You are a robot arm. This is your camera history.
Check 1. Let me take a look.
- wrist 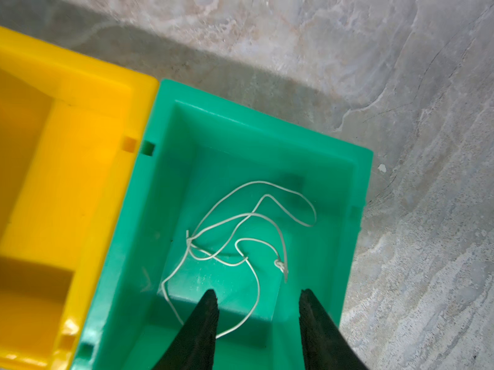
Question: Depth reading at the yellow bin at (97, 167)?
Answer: 17.5 cm or so.

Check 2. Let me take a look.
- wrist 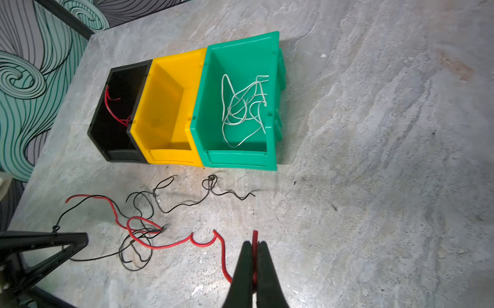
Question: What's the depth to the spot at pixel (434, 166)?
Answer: I'd say 20.9 cm.

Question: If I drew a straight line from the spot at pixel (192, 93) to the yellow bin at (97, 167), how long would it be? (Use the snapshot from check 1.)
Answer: It comes to 12.1 cm.

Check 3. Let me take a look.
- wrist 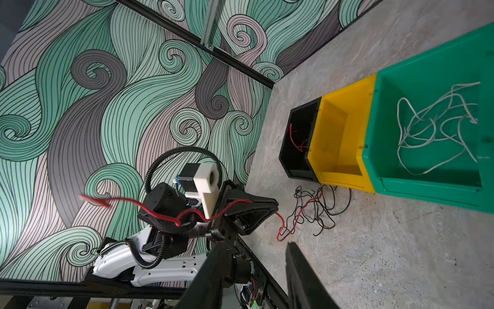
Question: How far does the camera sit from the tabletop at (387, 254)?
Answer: Somewhere near 26.5 cm.

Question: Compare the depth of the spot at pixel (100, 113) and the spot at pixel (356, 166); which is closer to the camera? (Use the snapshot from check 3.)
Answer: The spot at pixel (356, 166).

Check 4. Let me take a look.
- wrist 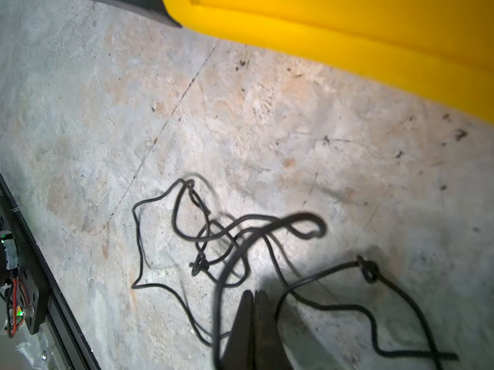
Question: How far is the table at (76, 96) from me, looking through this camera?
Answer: Approximately 19.4 cm.

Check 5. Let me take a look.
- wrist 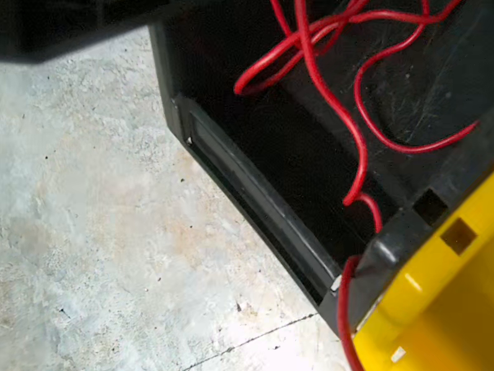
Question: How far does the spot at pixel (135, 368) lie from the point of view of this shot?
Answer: Looks like 23.3 cm.

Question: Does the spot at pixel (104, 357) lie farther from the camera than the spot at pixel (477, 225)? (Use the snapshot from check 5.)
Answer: Yes

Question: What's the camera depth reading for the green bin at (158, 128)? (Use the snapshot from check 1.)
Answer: Somewhere near 10.4 cm.

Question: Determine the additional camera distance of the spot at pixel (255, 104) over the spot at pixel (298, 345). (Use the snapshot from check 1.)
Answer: Looks like 6.5 cm.

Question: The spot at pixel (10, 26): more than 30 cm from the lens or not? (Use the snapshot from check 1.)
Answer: No

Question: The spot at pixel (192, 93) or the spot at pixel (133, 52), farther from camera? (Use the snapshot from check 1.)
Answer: The spot at pixel (133, 52) lies farther out.

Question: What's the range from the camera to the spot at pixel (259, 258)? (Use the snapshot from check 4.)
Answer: About 9.8 cm from the camera.

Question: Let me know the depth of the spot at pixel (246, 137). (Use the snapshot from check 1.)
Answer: Maybe 12.2 cm.

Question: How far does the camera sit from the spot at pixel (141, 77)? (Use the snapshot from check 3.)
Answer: 73.4 cm, roughly.

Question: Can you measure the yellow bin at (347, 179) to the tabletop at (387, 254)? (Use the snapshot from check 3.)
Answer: Best guess: 11.7 cm.

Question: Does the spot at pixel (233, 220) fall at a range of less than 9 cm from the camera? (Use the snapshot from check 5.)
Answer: No

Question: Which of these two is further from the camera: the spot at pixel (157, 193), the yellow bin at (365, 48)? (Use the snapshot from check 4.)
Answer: The spot at pixel (157, 193) is more distant.

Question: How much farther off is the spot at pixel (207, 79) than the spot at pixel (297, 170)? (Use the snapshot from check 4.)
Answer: The spot at pixel (207, 79) is 2.4 cm farther back.

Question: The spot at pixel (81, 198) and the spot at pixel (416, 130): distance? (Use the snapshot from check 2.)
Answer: It comes to 64.9 cm.

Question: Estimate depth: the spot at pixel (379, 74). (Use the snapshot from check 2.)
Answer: It's roughly 26.1 cm from the lens.

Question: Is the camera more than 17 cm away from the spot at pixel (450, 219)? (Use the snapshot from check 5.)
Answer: No

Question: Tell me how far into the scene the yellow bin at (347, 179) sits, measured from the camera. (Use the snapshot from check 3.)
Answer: It's 31.9 cm away.

